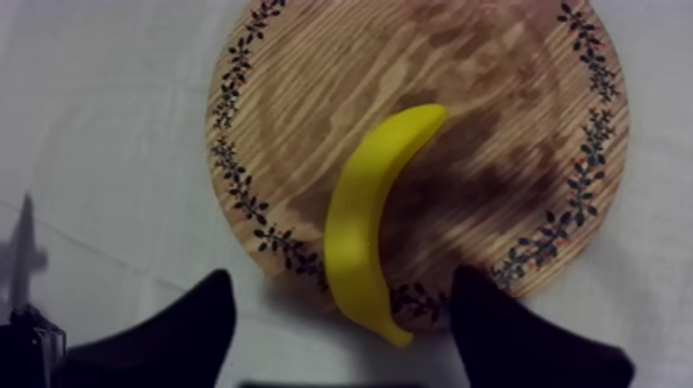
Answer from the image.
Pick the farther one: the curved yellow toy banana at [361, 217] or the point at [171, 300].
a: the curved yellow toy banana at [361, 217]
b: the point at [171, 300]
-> b
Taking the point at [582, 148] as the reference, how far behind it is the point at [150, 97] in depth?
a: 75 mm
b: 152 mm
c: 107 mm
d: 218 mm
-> c
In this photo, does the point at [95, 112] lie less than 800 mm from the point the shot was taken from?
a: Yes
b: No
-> a
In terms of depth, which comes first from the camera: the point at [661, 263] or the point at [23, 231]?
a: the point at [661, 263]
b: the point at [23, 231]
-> a
